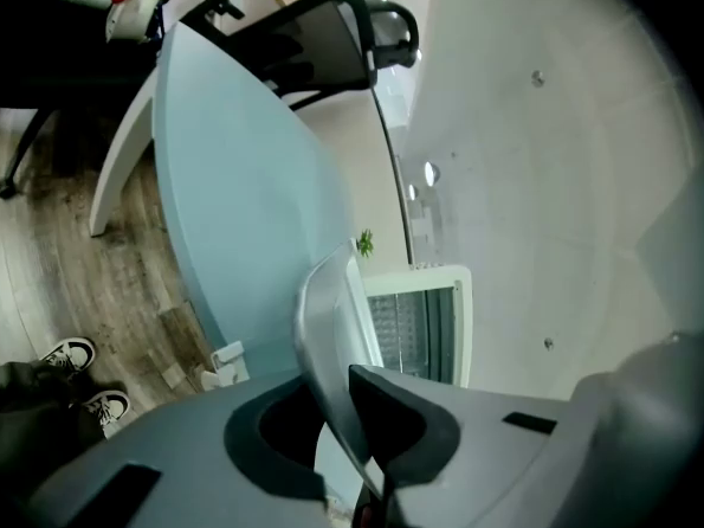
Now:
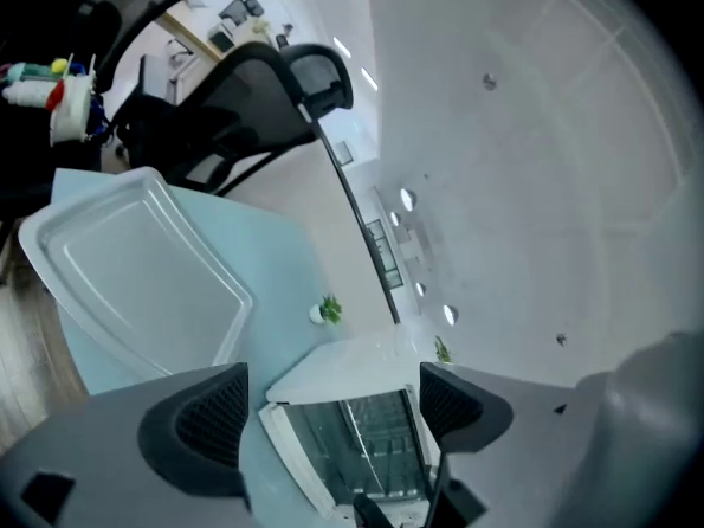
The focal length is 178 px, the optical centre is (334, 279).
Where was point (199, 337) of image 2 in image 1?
[280, 214]
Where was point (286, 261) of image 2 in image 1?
[331, 190]
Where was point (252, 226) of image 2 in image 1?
[311, 148]
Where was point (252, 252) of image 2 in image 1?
[312, 169]
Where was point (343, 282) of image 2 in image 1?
[370, 228]
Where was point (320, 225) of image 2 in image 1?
[357, 171]
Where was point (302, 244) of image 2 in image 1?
[340, 183]
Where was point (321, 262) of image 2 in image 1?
[351, 206]
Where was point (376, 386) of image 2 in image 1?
[433, 278]
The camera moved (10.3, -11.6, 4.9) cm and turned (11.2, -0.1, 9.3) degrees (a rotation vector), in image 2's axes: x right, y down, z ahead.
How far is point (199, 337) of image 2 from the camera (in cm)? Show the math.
Same point in image 1: (280, 214)
Lens distortion: too large to triangulate
Depth by eye ~ 21.4 cm
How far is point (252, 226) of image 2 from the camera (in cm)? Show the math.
Same point in image 1: (311, 148)
Lens distortion: too large to triangulate
Depth by eye ~ 43.8 cm
